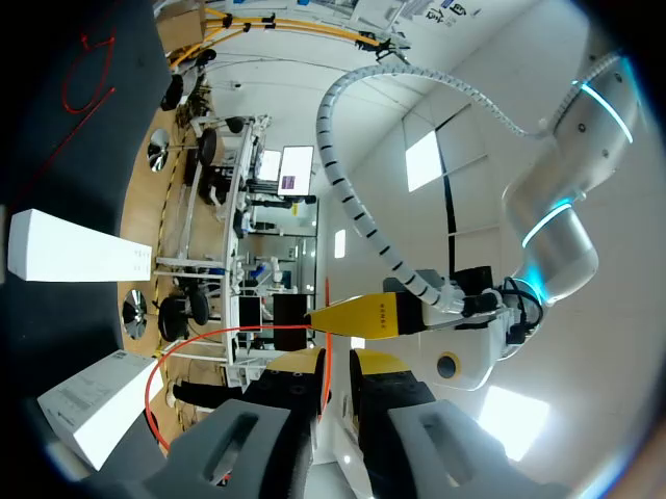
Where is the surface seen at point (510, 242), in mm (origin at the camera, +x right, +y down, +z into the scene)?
(1236, -81, 1223)

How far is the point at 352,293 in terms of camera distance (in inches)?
164.41

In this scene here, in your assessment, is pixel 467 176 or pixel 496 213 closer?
pixel 496 213

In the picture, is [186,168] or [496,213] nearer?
[496,213]

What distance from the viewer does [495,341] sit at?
13.5 centimetres

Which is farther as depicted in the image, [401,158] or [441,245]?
[401,158]

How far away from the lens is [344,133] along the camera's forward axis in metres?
3.123

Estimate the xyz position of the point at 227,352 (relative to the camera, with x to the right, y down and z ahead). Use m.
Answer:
(-0.927, 0.825, 1.528)

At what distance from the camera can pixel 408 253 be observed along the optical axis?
2.535 metres

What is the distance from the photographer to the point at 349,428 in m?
3.535

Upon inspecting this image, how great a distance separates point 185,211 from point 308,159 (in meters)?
1.574

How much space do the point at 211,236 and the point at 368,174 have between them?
299.0 cm

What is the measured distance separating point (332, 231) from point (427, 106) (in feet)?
13.009

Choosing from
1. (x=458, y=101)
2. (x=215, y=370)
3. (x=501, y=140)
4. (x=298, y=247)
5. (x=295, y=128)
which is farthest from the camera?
(x=298, y=247)

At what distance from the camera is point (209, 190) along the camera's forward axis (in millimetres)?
2506

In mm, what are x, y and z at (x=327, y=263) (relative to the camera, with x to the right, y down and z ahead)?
(-307, 258, 5970)

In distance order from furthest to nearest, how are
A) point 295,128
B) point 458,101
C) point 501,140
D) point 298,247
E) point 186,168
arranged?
point 298,247
point 295,128
point 186,168
point 458,101
point 501,140

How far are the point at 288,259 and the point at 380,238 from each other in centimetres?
586.6

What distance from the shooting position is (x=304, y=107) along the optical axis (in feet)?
8.031

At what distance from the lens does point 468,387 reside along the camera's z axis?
138 mm

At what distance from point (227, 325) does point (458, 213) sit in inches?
87.63

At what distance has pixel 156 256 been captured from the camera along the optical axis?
4.844 feet

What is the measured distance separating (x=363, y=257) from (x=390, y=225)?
39.30 inches
